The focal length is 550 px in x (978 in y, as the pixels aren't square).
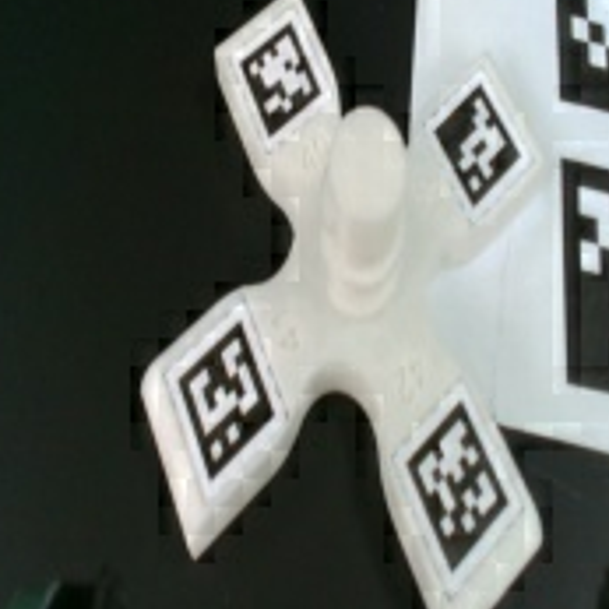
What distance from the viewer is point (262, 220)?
0.186 metres

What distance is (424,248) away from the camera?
169 mm

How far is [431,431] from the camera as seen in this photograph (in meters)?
0.152

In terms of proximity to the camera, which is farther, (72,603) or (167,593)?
(167,593)

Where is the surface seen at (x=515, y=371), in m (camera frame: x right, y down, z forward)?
(0.066, 0.012, 0.169)

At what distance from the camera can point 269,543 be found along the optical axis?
156mm

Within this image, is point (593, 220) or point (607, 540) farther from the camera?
point (593, 220)

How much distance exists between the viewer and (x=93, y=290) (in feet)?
0.588

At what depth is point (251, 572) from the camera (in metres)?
0.154

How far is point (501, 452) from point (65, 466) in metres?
0.124

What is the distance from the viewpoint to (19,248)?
0.184 m

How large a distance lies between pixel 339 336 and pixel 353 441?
0.019 metres

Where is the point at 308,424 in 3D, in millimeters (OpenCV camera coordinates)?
(1, 20, 166)

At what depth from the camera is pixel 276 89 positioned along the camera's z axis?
7.33 inches

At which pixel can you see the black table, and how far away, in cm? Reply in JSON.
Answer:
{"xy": [40, 156], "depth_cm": 19.3}

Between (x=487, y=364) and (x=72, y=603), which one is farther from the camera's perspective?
(x=487, y=364)

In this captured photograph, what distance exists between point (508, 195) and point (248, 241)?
8.4 centimetres

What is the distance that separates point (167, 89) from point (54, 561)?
0.314ft
